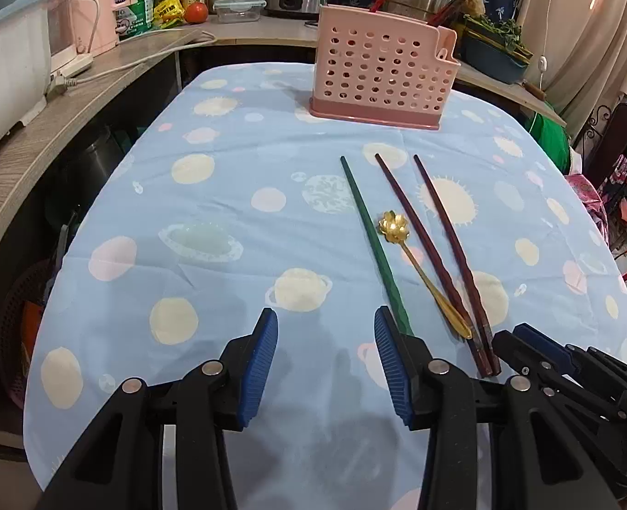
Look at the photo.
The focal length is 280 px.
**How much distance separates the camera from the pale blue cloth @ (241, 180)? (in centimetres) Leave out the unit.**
24.8

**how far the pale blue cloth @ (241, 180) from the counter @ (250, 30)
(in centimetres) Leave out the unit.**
54.5

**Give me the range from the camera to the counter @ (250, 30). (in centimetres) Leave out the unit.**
50.9

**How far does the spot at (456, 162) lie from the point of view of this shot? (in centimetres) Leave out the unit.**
29.8

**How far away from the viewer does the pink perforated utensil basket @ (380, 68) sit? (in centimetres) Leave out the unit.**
27.6

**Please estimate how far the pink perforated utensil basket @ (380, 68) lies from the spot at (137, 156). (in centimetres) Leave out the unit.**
30.2

